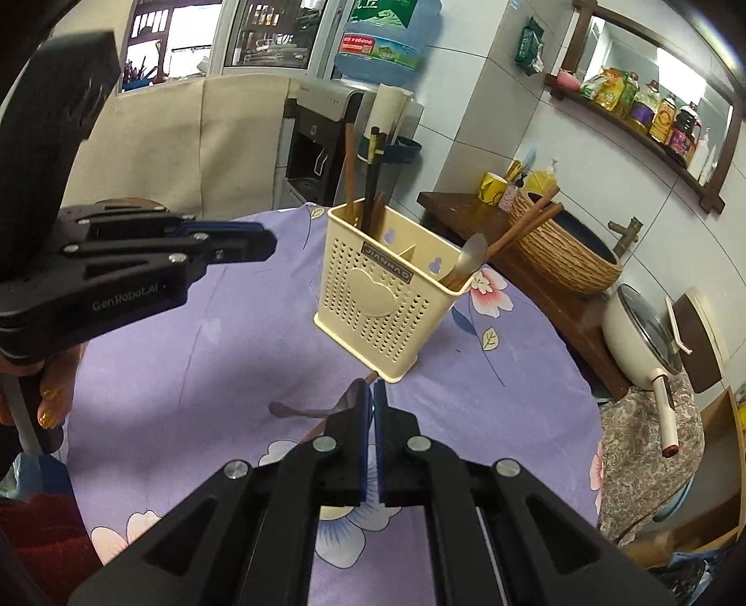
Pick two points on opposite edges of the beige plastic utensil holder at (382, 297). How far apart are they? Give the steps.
Real size: about 13.2 cm
Opposite edges: (326, 243), (437, 325)
Size in pixels = sqrt((437 - 326)^2 + (325 - 243)^2) = 138 px
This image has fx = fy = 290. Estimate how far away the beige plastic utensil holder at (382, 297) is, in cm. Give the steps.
Depth = focal length * real size / size in pixels = 290 * 13.2 / 138 = 27.7 cm
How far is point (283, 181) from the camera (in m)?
1.00
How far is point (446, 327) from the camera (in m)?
0.41
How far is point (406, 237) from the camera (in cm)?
29.2
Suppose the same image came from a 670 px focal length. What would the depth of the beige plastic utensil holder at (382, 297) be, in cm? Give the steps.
Depth = focal length * real size / size in pixels = 670 * 13.2 / 138 = 64.1 cm
